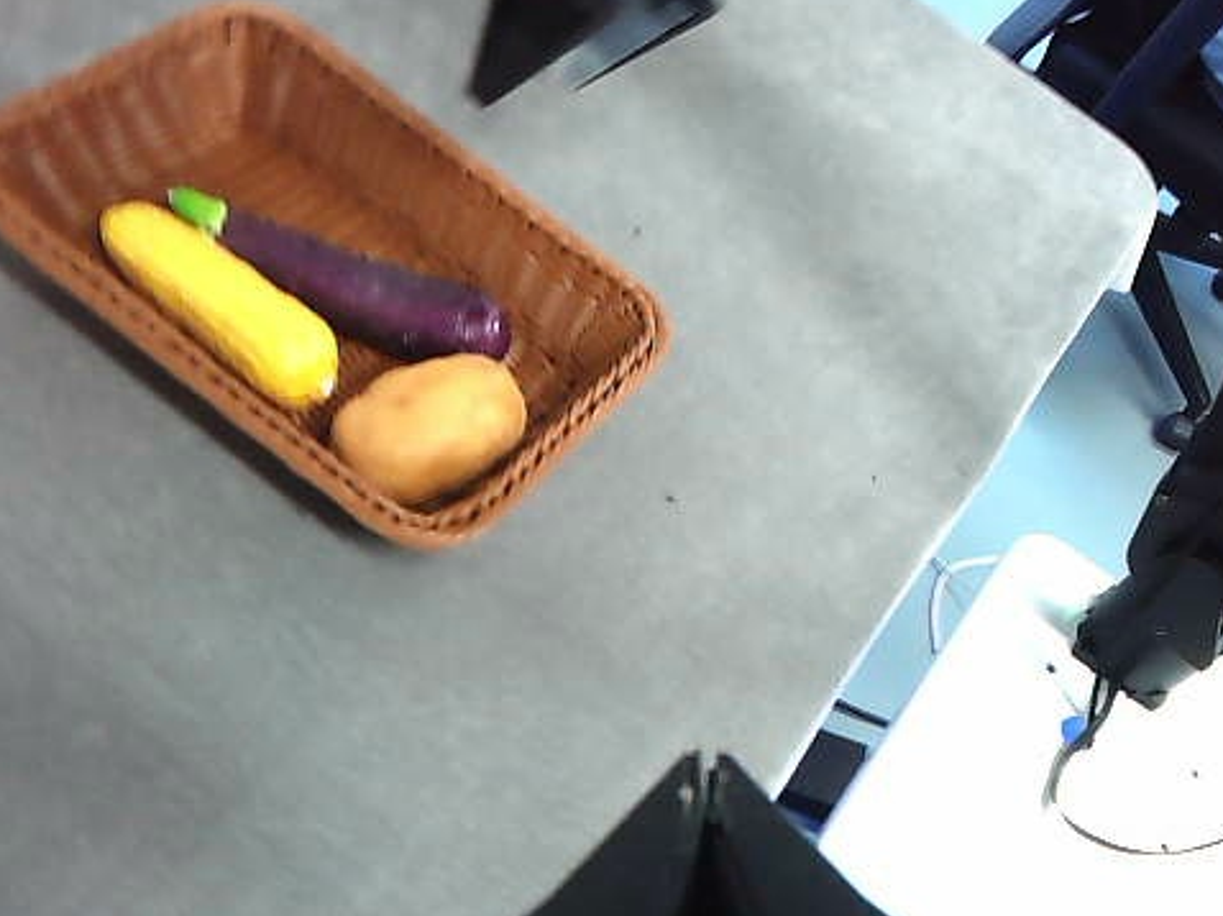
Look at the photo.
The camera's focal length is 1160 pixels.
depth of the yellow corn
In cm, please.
53.4 cm.
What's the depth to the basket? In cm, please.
60.5 cm.
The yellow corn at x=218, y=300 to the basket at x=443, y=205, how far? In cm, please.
13.0 cm.
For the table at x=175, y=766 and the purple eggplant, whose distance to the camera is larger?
The purple eggplant.
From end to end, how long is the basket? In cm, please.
28.4 cm.
